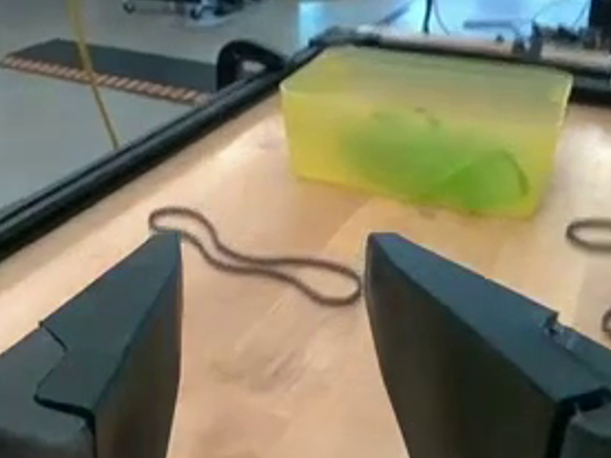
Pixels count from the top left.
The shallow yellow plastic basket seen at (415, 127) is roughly 6.9 in across.
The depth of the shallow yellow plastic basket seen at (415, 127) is 18.4 in.
